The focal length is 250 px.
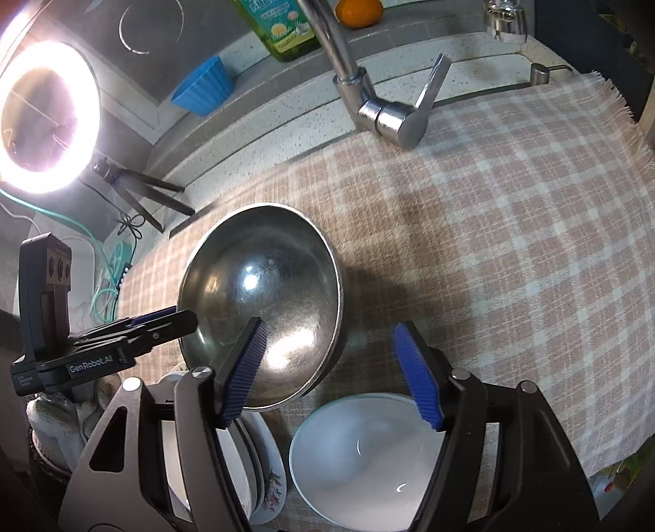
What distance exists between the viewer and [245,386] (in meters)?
0.08

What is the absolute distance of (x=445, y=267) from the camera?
0.599 feet

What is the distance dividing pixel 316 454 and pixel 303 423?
26 millimetres

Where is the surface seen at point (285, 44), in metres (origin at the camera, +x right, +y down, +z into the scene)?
(-0.062, -0.311, 0.264)

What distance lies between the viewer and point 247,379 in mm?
86

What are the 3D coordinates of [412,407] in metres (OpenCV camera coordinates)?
(0.045, 0.081, 0.114)

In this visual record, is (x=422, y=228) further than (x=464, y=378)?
Yes

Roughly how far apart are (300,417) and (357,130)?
0.30 meters

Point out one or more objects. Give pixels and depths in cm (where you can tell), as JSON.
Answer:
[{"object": "ring light", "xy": [44, 122]}, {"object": "white bowl", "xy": [364, 454], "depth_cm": 12.5}]

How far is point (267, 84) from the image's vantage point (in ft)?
1.03

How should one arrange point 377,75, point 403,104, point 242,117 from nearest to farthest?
point 403,104 < point 377,75 < point 242,117

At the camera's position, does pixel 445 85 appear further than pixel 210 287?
Yes

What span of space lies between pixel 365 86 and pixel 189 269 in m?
0.23

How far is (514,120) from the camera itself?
0.19 m

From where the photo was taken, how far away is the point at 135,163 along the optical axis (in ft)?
1.30

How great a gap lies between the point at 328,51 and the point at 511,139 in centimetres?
19.6

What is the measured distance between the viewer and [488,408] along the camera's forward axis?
2.35 inches

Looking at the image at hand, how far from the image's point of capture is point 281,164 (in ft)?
1.09
